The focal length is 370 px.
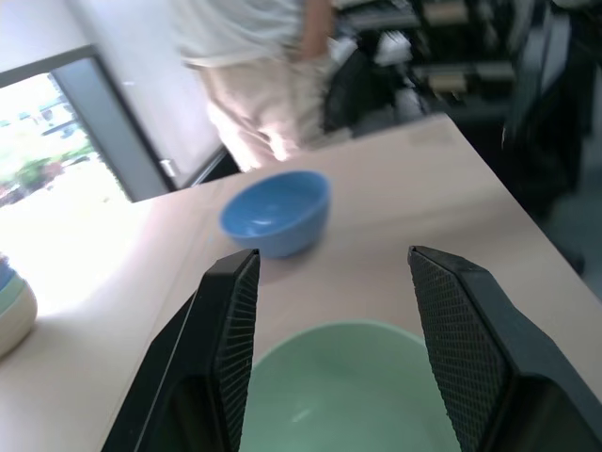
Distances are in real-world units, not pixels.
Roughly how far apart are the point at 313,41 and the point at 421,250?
2.933 feet

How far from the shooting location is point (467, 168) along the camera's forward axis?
479 millimetres

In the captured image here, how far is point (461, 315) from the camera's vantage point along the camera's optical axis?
0.071 meters

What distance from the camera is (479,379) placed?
2.53 inches

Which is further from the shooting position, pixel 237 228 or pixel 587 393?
pixel 237 228

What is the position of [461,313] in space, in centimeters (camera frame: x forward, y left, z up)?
(7.1, -3.1, -1.7)

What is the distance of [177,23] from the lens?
2.981ft

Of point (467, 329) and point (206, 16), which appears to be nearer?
point (467, 329)

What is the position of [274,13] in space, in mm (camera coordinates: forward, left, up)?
(867, 66, 500)

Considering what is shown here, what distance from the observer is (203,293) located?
0.074 metres

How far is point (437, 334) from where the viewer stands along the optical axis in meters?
0.084

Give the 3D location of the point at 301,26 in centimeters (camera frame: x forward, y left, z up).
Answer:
(86.9, 0.1, 47.0)

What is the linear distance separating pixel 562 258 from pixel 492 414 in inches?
12.47

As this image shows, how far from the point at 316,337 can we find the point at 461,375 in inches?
6.55

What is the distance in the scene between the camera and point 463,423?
71mm

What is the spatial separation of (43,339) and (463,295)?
0.479 m

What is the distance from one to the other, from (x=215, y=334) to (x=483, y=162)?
0.497 meters

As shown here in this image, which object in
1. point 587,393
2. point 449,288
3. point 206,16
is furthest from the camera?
point 206,16

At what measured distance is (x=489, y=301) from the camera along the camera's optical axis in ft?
0.223

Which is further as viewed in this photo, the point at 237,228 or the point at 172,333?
the point at 237,228

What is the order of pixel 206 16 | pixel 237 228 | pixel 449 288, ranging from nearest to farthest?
1. pixel 449 288
2. pixel 237 228
3. pixel 206 16

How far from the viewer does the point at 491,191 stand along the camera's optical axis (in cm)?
42.3
